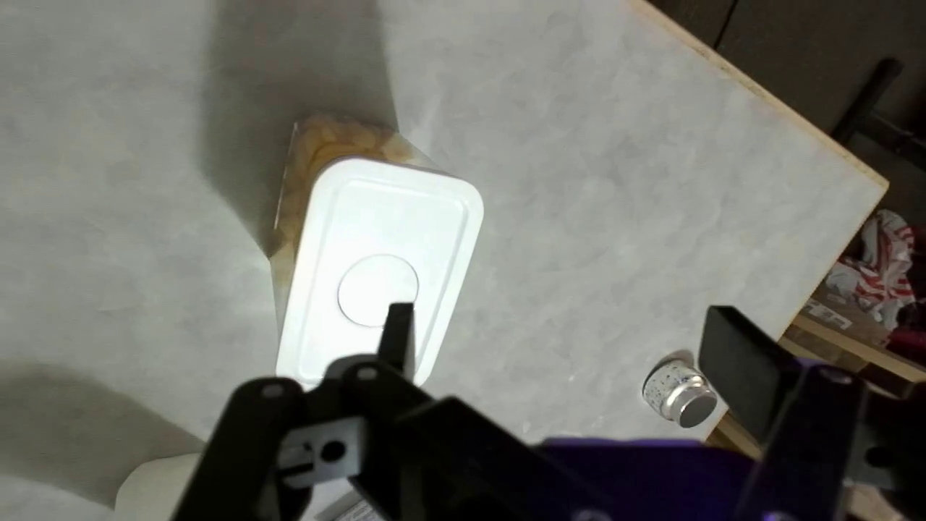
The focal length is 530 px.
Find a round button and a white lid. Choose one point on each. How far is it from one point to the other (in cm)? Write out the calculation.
Round button: pixel (380, 279), depth ≈ 32.6 cm
White lid: pixel (393, 215), depth ≈ 31.0 cm
Difference in the image plane ≈ 3.9 cm
Depth difference = 32.6 - 31.0 = 1.6 cm
Total distance = √(difference in the image plane² + depth difference²) = √(3.9² + 1.6²) = 4.2 cm
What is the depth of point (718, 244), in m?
0.662
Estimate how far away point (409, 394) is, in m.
0.108
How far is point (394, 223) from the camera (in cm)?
31.2
